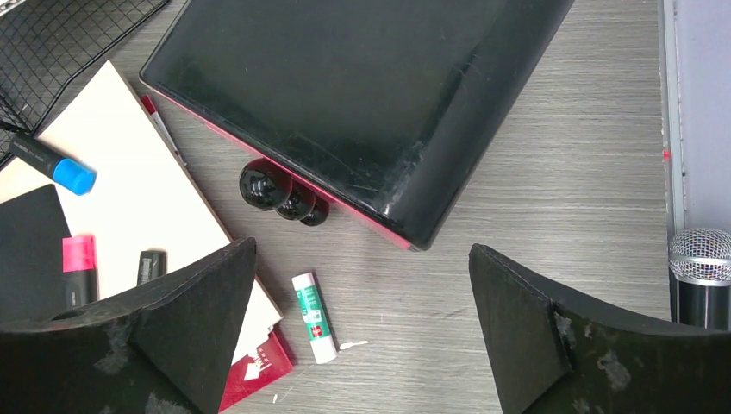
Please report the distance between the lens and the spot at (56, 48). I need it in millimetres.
About 417mm.

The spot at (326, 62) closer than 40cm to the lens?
Yes.

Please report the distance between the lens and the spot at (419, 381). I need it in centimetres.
About 34.0cm.

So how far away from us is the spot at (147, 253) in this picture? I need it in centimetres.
About 34.3cm.

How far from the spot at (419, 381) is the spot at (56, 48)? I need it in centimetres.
About 52.9cm.

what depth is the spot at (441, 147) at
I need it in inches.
About 7.1in.

